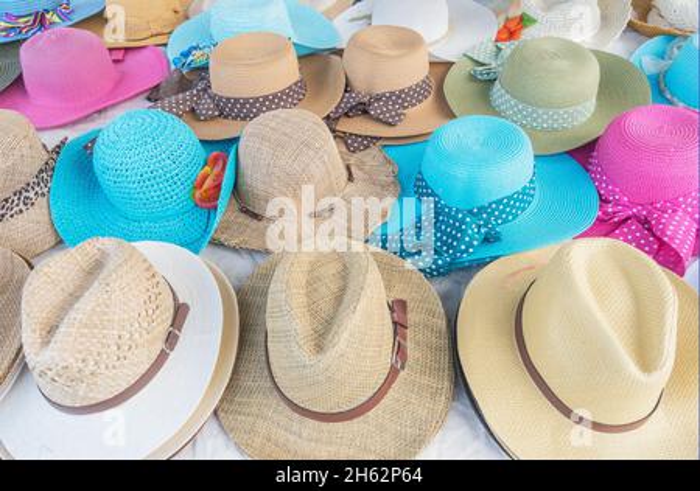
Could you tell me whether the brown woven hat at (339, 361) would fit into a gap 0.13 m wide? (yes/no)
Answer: No.
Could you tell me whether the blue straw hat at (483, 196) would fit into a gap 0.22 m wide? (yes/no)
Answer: No.
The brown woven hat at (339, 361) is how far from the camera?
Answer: I'd estimate 1.10 m.
